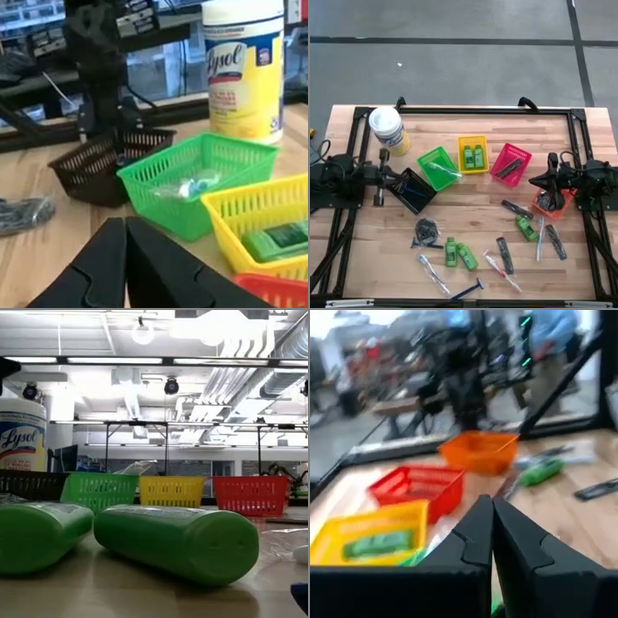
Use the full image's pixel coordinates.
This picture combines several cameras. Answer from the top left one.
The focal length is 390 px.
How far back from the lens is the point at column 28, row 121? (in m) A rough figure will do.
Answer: Somewhere near 0.75m.
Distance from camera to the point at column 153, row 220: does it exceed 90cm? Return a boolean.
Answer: False
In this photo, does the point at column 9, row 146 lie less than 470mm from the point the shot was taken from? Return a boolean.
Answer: False
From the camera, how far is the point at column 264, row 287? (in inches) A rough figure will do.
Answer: That's 10in.
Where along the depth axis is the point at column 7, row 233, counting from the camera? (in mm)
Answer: It's about 448mm away.
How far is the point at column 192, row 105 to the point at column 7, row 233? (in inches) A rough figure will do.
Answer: My estimate is 20in.
